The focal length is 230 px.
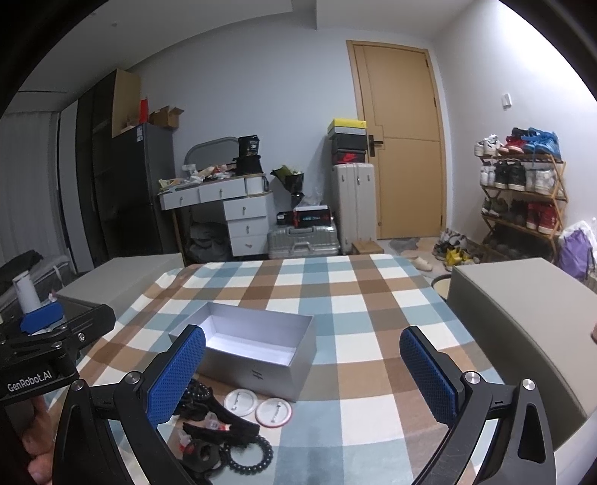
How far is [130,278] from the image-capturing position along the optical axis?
1.753 feet

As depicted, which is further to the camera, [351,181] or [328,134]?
[328,134]

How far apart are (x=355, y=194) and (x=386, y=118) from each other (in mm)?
997

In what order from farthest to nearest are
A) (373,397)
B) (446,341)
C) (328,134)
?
(328,134) > (446,341) > (373,397)

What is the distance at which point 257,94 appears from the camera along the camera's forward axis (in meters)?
1.90

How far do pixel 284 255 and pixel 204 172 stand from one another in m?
1.01

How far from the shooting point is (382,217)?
7.194ft

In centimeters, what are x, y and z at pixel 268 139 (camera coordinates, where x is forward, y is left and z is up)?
(202.8, 27.9, 96.8)

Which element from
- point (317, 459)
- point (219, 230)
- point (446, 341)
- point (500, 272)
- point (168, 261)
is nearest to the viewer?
point (317, 459)

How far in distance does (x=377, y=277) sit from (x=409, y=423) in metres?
0.38

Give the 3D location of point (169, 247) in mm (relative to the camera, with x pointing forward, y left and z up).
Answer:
(1953, 1215, -33)

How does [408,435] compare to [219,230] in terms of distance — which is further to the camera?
[219,230]

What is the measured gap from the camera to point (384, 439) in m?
0.16

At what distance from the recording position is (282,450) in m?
0.16

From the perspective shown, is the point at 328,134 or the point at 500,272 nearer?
the point at 500,272

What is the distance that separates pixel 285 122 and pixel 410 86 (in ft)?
4.39

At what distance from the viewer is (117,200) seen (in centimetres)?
177.0

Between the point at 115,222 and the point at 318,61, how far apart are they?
2572mm

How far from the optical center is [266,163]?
2.09m

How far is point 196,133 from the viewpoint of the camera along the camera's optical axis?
2024 millimetres

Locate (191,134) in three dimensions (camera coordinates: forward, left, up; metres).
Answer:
(2.027, 1.092, 1.124)

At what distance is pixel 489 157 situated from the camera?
1.08m

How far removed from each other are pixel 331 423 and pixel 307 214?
138.1 cm
